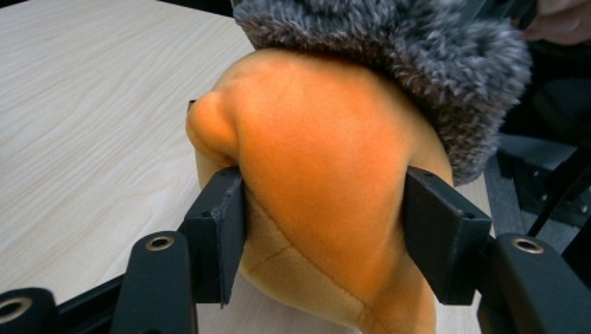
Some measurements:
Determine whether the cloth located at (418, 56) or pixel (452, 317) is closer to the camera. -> the cloth located at (418, 56)
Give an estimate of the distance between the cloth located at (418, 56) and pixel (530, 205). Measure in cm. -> 136.4cm
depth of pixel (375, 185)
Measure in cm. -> 8.2cm
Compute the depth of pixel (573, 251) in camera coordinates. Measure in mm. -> 388mm
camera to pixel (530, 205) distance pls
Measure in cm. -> 114.5cm
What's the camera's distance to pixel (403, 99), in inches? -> 4.0in
